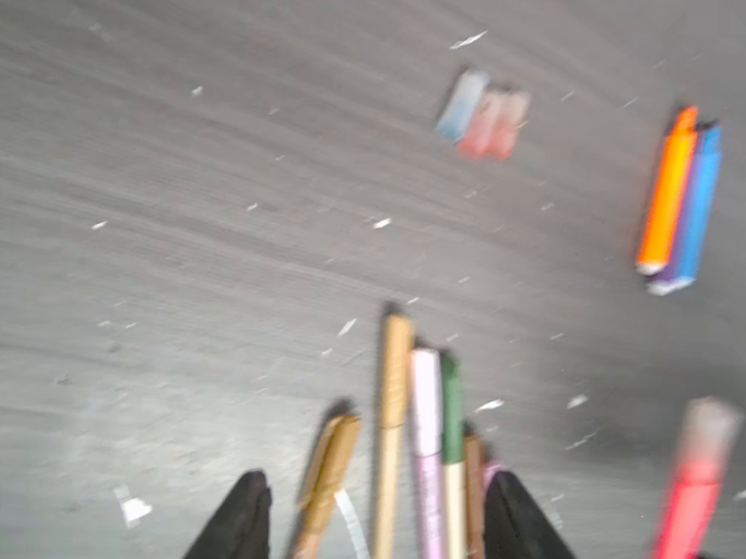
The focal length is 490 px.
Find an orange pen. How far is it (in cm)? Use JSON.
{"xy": [677, 153], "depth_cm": 36.3}
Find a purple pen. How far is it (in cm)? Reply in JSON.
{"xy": [426, 380], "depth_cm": 28.2}
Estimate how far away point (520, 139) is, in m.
0.320
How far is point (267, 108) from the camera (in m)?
0.254
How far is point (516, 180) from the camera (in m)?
0.320
